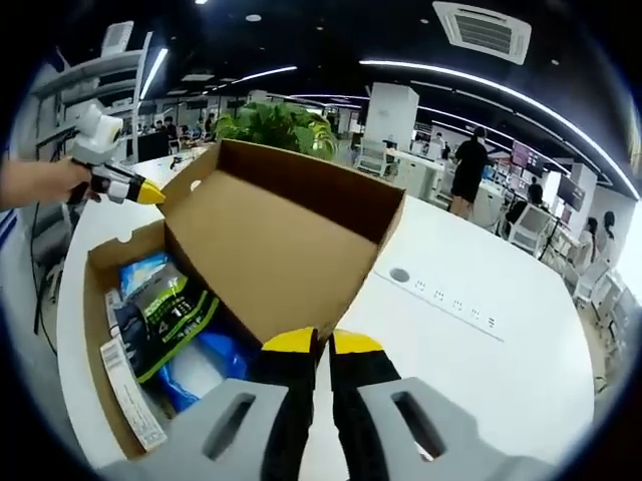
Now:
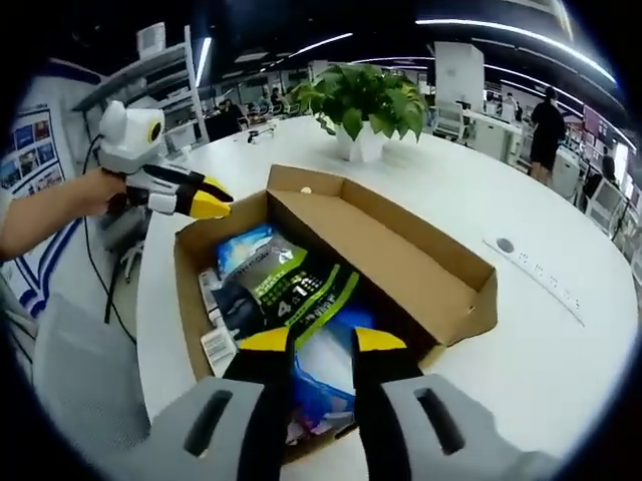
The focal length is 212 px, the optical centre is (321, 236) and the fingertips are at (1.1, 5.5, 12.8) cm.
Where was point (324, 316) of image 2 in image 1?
[190, 334]
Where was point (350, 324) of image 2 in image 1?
[213, 342]
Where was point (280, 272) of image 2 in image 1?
[165, 295]
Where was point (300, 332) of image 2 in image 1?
[171, 347]
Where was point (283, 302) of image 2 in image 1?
[163, 321]
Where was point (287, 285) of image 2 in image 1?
[168, 307]
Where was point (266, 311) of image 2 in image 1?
[150, 328]
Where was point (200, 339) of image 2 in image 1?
[99, 348]
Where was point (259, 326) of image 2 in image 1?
[144, 340]
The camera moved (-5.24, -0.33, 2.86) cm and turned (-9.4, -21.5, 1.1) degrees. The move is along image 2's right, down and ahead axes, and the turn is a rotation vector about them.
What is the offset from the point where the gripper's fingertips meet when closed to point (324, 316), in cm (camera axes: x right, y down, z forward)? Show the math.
Same point in image 1: (190, 334)
Lens distortion: too large to triangulate
Depth ~ 16.0 cm
Right of the camera ~ 0.2 cm
Down from the camera ~ 6.3 cm
From the fingertips = (right, down, depth) - fingertips = (0.2, 6.3, 16.0) - (1.1, 5.5, 12.8) = (-0.9, 0.8, 3.2) cm
Between the fingers? no
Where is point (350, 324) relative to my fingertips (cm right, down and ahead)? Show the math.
Same point in image 1: (213, 342)
Lens distortion: too large to triangulate
Depth ~ 15.6 cm
Right of the camera ~ 2.3 cm
Down from the camera ~ 6.9 cm
From the fingertips = (right, down, depth) - fingertips = (2.3, 6.9, 15.6) - (1.1, 5.5, 12.8) = (1.2, 1.4, 2.8) cm
Between the fingers? no
